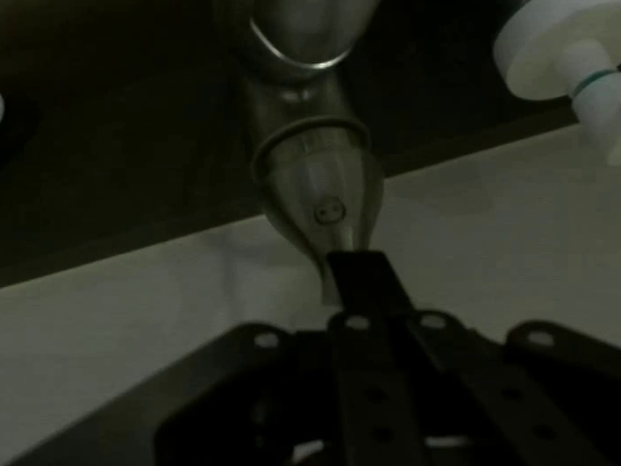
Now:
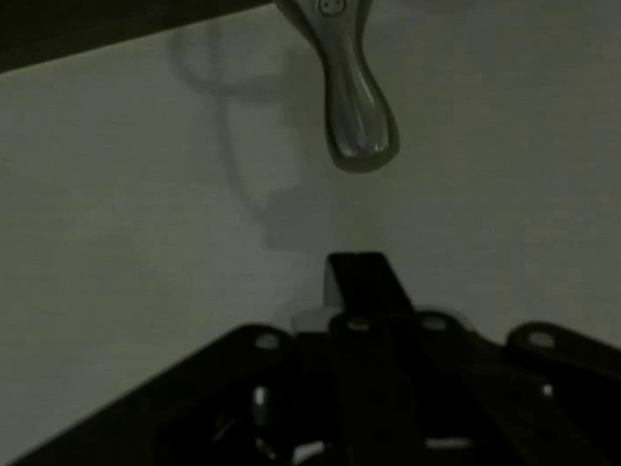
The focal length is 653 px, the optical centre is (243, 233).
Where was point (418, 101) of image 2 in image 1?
[443, 301]
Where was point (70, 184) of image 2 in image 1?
[60, 409]
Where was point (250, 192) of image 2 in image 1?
hidden
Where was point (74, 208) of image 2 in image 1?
hidden
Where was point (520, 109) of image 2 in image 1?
[562, 306]
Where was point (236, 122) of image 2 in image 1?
hidden
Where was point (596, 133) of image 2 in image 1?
out of view
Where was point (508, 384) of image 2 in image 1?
on the gripper
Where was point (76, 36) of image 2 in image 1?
[71, 249]
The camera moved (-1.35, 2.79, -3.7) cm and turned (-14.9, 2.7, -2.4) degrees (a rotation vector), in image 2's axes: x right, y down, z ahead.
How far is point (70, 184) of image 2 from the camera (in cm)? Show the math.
Same point in image 1: (60, 409)
Lens distortion: small
Without the rotation = (60, 409) rotated by (14.9, -2.7, 2.4) degrees = (29, 228)
Parallax in y = 228 − 184 = 44 px
Pixels from centre = 228 − 233 = -5 px
Depth = (focal length × move down − pixels from centre × move ahead) / parallax = (653 × 2.79 − (-5) × (-3.7)) / 44 = (1821.87 − 18.5) / 44 = 1803.37 / 44 = 41.0 cm
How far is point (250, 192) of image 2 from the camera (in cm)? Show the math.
Same point in image 1: hidden, so can't triangulate
Depth ≈ 39.5 cm
